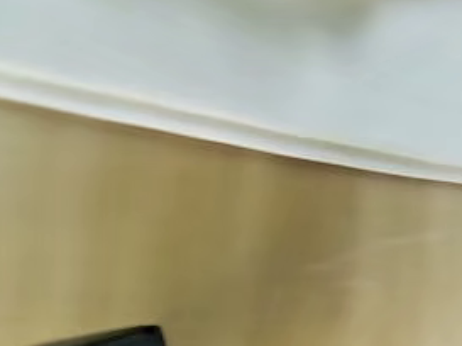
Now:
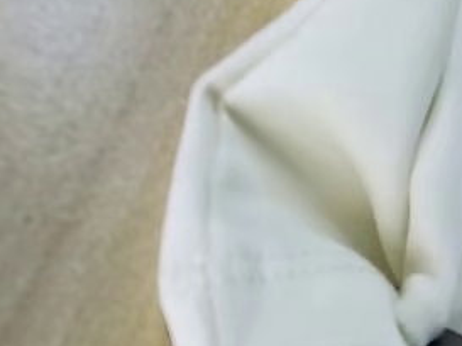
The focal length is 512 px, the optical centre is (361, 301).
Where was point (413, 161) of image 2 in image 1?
out of view
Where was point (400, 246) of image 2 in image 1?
out of view
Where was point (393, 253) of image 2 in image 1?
out of view
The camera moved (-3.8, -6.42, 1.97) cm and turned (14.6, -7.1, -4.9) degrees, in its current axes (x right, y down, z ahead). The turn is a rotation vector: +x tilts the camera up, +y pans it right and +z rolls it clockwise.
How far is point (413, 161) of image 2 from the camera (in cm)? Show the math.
Same point in image 1: out of view, so can't triangulate
Depth by eye ≈ 9.8 cm
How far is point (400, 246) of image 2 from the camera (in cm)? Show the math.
Same point in image 1: out of view, so can't triangulate
Depth by eye ≈ 9.4 cm
